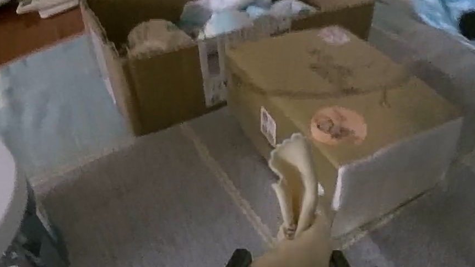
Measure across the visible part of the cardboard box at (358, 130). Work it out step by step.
True size ≈ 14.1 cm
Endpoints: (276, 37), (416, 195)
Apparent size = √((416 - 276)² + (195 - 37)²) = 211 px
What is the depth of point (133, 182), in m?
0.260
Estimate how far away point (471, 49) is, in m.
0.414
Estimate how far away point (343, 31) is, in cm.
29.3
